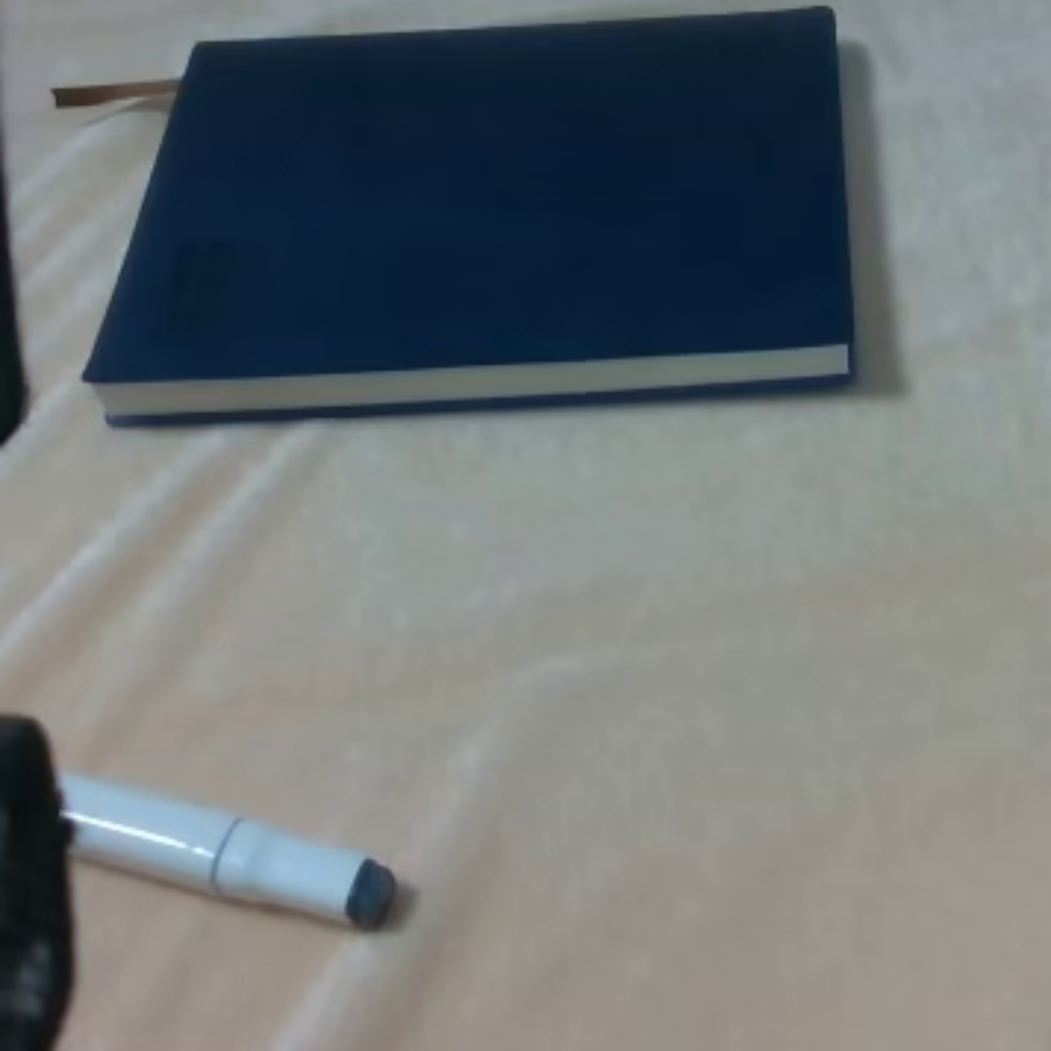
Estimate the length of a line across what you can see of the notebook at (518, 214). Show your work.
Real span ≈ 20.8 cm
Opposite edges: (134, 236), (843, 197)
Apparent span = √((843 − 134)² + (236 − 197)²) = 710 px
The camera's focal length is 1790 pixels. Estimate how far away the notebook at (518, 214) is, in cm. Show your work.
Depth = focal length × real span ÷ apparent span = 1790 × 20.8 ÷ 710 = 52.4 cm
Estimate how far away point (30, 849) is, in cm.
11.6
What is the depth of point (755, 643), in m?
0.432
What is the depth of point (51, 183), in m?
0.579
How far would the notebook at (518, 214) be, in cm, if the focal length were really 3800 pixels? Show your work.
Depth = focal length × real span ÷ apparent span = 3800 × 20.8 ÷ 710 = 111.3 cm
